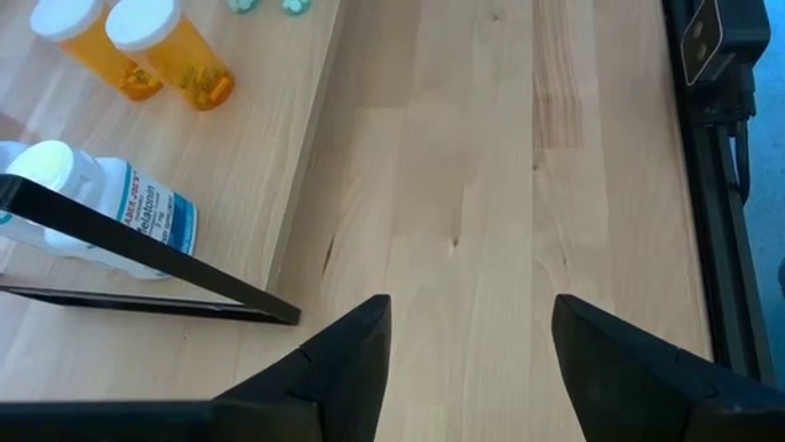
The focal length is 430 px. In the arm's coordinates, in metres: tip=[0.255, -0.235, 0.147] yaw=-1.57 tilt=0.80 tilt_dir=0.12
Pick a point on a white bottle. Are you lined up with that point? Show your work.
White bottle: at (99, 180)
Where the gripper would land, going straight down: (483, 393)
Error right in the image ≈ -0.178 m
Error up in the image ≈ 0.087 m
Image right, in the arm's axes = (cos(yaw), sin(yaw)) = (cos(-1.57), sin(-1.57)) = (0.001, -1.000)
Image up, in the arm's axes = (-sin(yaw), cos(yaw)) = (1.000, 0.001)
Move = error right · image right + error up · image up = -0.178 · (0.001, -1.000) + 0.087 · (1.000, 0.001) = (0.087, 0.178) m
New position = tip + move = (0.255, -0.235) + (0.087, 0.178) = (0.342, -0.057) m
Length of the move = √(0.087² + 0.178²) = 0.198 m
Lined up (within 0.02 m)? 0.198 ≥ 0.02, so no
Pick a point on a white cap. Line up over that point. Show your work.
White cap: at (138, 27)
Where the gripper would land, going straight down: (483, 393)
Error right in the image ≈ -0.191 m
Error up in the image ≈ 0.195 m
Image right, in the arm's axes = (cos(yaw), sin(yaw)) = (cos(-1.57), sin(-1.57)) = (0.001, -1.000)
Image up, in the arm's axes = (-sin(yaw), cos(yaw)) = (1.000, 0.001)
Move = error right · image right + error up · image up = -0.191 · (0.001, -1.000) + 0.195 · (1.000, 0.001) = (0.195, 0.191) m
New position = tip + move = (0.255, -0.235) + (0.195, 0.191) = (0.450, -0.044) m
Length of the move = √(0.195² + 0.191²) = 0.273 m
Lined up before the move (within 0.02 m)? 0.273 ≥ 0.02, so no
